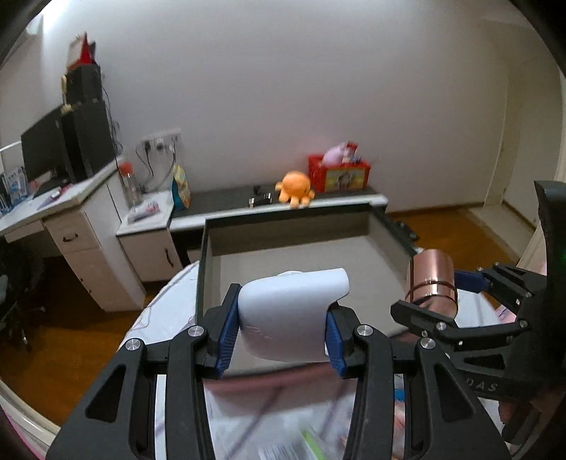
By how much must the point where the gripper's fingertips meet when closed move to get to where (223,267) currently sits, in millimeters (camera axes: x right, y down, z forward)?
(-80, 16, 184)

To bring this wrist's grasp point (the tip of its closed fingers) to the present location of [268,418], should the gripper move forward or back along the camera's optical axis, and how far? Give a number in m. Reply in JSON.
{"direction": "forward", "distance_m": 0.021}

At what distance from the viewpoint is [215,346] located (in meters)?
0.069

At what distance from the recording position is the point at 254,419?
150 mm

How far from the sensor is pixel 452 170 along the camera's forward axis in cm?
158.8

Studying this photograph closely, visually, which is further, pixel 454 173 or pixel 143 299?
pixel 454 173

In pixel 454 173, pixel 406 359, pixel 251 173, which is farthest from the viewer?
pixel 454 173

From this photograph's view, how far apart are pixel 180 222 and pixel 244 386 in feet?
3.107

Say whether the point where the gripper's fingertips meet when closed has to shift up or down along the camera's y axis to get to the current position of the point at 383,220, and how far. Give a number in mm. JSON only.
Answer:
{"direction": "up", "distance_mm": 55}

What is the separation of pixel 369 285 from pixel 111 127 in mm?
1361

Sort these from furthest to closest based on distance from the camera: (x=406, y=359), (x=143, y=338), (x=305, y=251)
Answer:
(x=305, y=251) → (x=143, y=338) → (x=406, y=359)

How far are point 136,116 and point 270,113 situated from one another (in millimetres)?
756

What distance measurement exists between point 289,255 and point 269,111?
1010 mm

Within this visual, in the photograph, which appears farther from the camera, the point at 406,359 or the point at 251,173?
the point at 251,173

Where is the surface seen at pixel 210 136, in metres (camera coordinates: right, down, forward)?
(-0.368, -0.525, 1.071)

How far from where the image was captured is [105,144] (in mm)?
793

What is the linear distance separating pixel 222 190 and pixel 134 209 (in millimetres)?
525

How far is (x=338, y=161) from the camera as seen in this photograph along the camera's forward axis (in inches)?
44.83

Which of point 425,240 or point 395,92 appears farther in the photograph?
point 425,240

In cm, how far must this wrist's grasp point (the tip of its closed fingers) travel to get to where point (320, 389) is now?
13.7

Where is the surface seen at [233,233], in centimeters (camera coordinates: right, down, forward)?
(-6.8, 0.1, 33.0)

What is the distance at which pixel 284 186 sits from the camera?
3.511 feet

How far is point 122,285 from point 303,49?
1.556m

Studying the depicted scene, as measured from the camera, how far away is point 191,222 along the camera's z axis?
0.975m

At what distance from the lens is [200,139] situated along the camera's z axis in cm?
106.7

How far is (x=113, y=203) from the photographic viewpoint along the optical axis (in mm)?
857

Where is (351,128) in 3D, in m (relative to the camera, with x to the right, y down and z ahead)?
(0.461, -0.657, 1.209)
